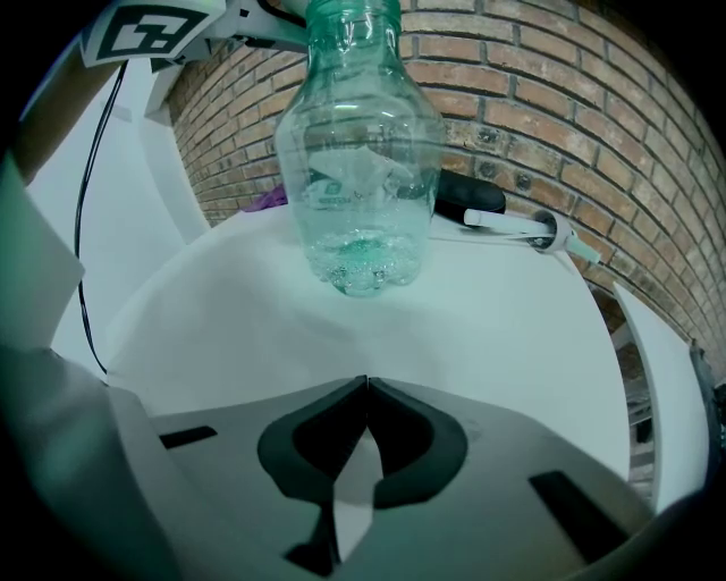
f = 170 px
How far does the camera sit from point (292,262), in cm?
20.3 cm
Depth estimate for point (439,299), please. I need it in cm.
15.3 cm
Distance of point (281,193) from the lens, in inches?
14.7 in
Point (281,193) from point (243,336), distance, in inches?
15.6 in
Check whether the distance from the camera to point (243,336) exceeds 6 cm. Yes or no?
yes
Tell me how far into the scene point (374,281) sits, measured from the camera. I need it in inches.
5.9 in
